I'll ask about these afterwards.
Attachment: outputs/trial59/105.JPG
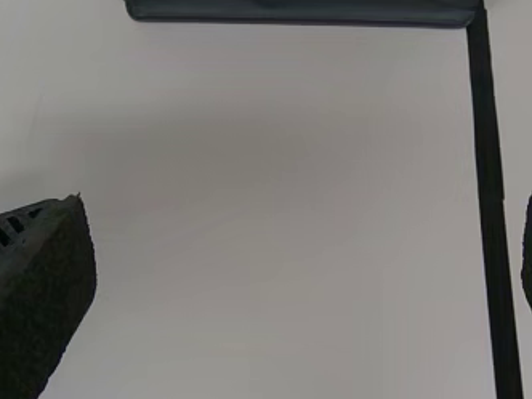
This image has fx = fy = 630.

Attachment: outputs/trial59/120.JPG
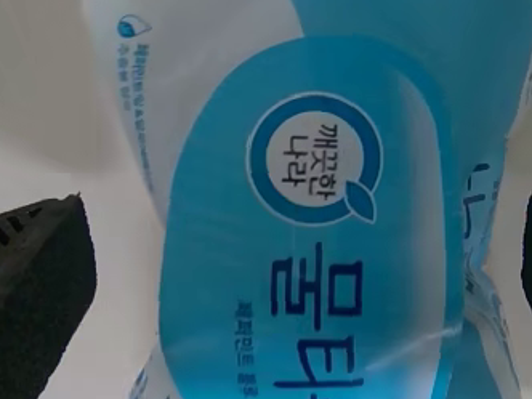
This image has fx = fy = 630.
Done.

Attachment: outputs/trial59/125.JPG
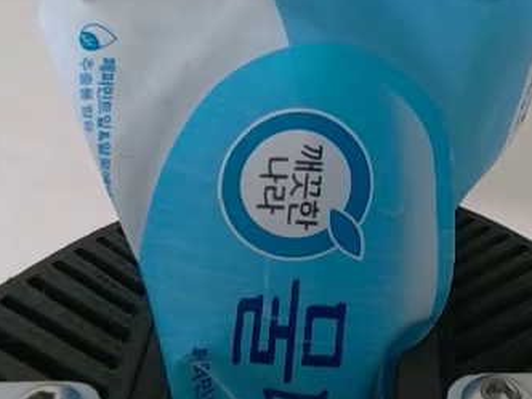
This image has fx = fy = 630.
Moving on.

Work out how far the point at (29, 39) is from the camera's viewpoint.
22.0 centimetres
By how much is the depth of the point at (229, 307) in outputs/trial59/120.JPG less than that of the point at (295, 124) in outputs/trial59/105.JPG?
39.6 centimetres
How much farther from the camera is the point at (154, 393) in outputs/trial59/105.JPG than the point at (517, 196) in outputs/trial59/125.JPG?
23.0 centimetres
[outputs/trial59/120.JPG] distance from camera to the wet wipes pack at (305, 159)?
10.0 centimetres
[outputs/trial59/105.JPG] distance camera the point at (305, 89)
50.9 centimetres
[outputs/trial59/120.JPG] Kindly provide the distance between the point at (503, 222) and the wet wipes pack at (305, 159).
8.1 centimetres
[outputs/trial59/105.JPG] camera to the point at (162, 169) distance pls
49.4 centimetres
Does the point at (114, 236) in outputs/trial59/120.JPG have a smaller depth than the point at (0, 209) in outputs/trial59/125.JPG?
yep
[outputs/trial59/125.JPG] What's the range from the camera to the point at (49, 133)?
22.6 centimetres
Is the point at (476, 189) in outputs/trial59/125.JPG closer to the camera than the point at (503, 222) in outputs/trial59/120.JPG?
nope
